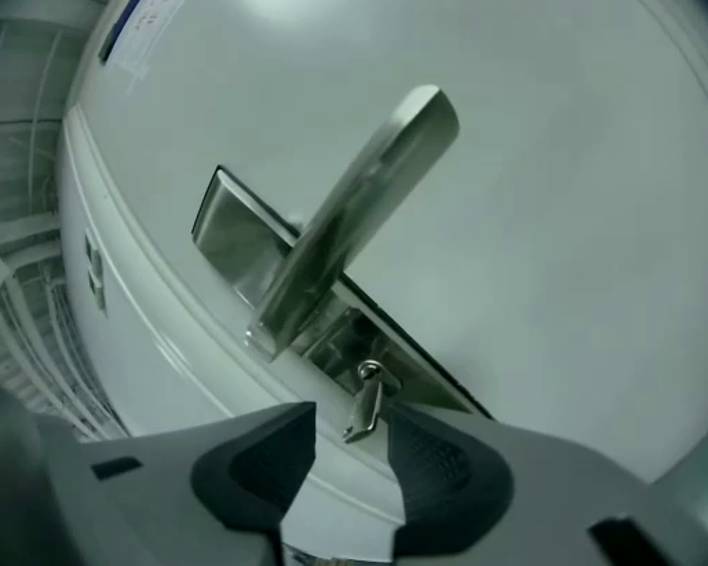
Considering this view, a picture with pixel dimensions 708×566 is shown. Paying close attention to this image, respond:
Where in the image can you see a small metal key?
(364, 400)

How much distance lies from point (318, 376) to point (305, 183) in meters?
0.15

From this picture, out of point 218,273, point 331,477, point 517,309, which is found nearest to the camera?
point 517,309

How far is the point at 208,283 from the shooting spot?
6.85 inches

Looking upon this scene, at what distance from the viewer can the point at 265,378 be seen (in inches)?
7.50

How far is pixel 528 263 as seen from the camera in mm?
105

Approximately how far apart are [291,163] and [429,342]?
151 mm

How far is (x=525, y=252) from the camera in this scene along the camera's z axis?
0.342ft

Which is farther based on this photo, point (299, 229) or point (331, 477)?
point (331, 477)

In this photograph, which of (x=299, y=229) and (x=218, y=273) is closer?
(x=299, y=229)

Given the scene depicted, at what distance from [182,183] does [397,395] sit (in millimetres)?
265

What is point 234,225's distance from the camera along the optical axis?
0.14 meters

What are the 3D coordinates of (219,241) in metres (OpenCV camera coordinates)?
(-0.106, -0.035, 0.148)

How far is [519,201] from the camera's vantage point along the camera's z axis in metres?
0.10

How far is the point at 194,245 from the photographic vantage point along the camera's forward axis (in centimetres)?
16.6

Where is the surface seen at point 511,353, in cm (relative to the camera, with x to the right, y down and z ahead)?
(11.2, 4.7, 12.1)

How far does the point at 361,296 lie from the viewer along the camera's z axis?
13.7 centimetres

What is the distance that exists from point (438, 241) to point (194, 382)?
296 mm

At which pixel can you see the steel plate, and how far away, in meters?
[232,229], 0.142 meters
